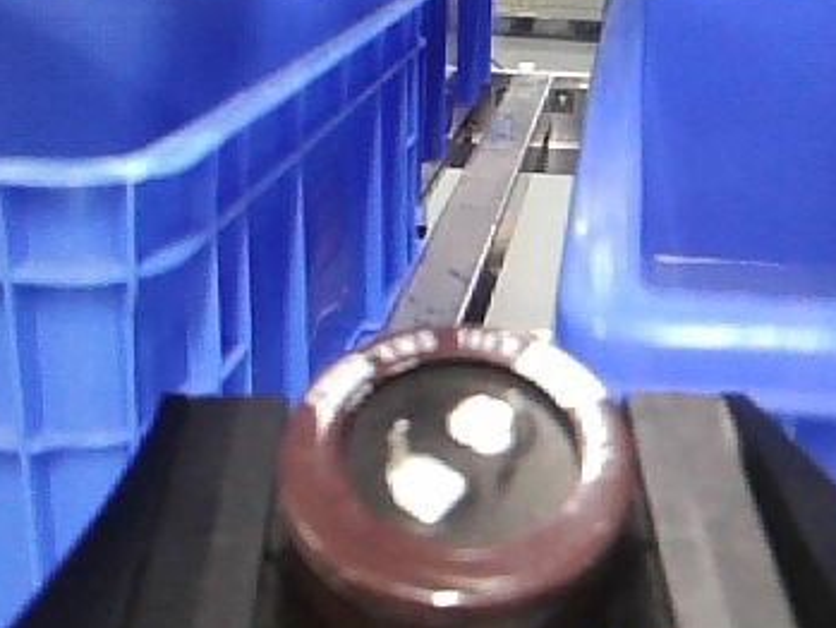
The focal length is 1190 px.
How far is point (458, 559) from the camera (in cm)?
8.8
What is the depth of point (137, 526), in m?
0.091
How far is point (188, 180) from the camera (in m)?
0.329
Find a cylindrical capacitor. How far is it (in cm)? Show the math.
Pixel: (456, 459)
Endpoints: (293, 550), (612, 550)
Span in pixels = 612 - 293 = 319 px
Actual span ≈ 2.4 cm
Distance from the camera = focal length × actual span / span in pixels = 1190 × 2.4 / 319 = 9.0 cm
